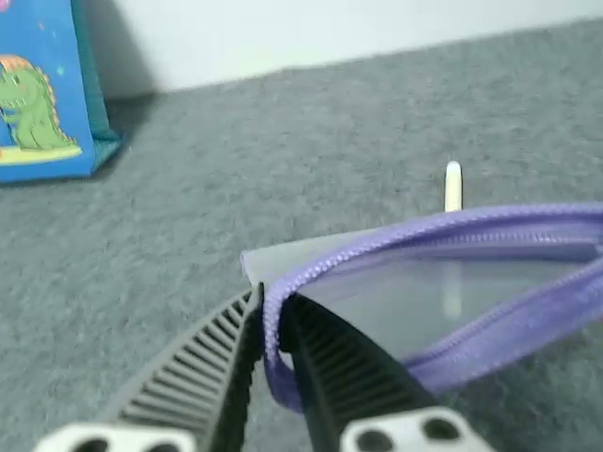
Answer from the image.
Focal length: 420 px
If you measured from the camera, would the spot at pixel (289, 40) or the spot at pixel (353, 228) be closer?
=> spot at pixel (353, 228)
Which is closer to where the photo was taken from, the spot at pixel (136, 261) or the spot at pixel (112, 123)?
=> spot at pixel (136, 261)
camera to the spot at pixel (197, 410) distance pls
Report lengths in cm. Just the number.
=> 8.2
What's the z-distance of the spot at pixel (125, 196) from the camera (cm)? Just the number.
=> 42.2
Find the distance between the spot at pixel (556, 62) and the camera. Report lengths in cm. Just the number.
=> 41.6
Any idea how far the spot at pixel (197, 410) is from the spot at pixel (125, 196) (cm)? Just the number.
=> 37.9
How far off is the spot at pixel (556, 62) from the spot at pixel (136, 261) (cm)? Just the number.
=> 43.7
